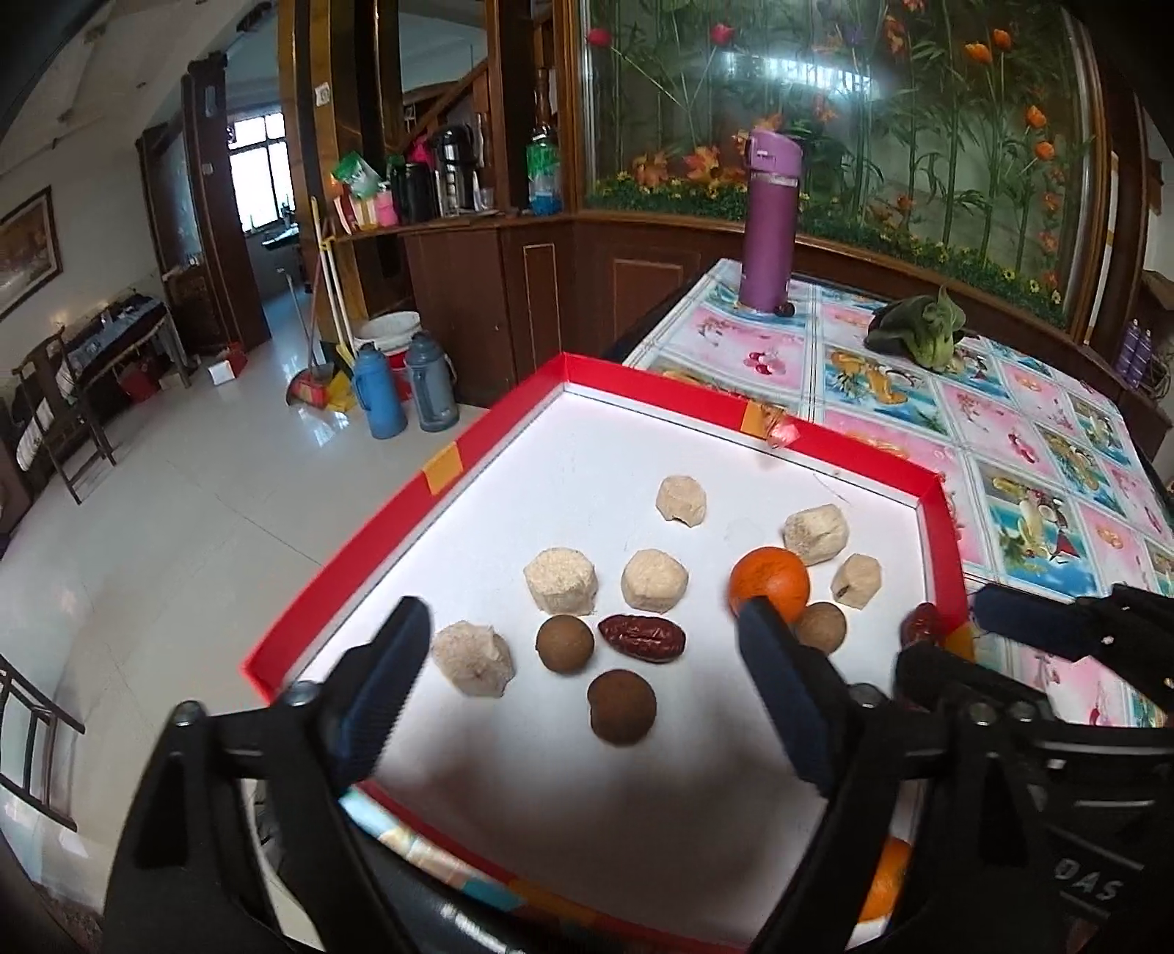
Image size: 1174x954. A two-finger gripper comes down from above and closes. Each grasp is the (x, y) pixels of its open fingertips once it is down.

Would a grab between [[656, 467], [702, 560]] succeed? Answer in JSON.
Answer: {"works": true}

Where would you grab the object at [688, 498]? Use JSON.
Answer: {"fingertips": [[632, 498], [725, 520]]}

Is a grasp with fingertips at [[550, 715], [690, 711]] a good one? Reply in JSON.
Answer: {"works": true}

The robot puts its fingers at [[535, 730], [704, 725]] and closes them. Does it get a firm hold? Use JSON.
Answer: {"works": true}

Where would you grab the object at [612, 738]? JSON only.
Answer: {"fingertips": [[555, 696], [683, 729]]}

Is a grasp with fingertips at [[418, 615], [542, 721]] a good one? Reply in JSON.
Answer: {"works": true}

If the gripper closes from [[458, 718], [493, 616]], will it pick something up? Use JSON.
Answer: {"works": true}

